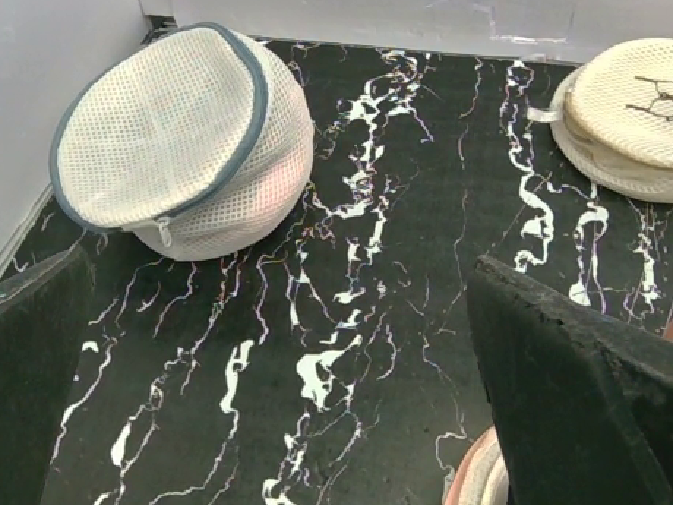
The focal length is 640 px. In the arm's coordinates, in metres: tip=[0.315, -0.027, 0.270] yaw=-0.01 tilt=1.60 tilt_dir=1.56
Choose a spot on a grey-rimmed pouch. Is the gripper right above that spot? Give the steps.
Grey-rimmed pouch: pixel (179, 142)
Going straight down, the gripper lands: below the image
Offset right in the image ≈ -0.084 m
Offset up in the image ≈ 0.219 m
Image right, in the arm's axes = (cos(yaw), sin(yaw)) = (cos(-0.01), sin(-0.01)) = (1.000, -0.010)
Image up, in the arm's axes = (-sin(yaw), cos(yaw)) = (0.010, 1.000)
Move = offset right * image right + offset up * image up = -0.084 * (1.000, -0.010) + 0.219 * (0.010, 1.000) = (-0.082, 0.220) m
New position = tip + move = (0.315, -0.027) + (-0.082, 0.220) = (0.233, 0.193) m
Length of the move = sqrt((-0.082)^2 + 0.220^2) = 0.235 m
Lined up (within 0.02 m)? 0.235 >= 0.02, so no
